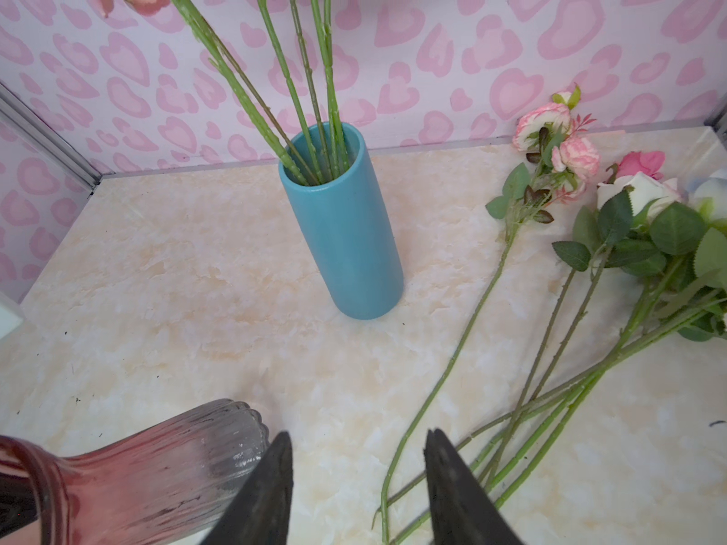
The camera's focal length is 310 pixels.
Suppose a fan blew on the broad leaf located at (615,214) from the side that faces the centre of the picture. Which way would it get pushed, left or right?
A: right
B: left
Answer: A
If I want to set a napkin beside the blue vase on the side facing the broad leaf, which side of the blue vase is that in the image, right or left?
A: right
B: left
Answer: A
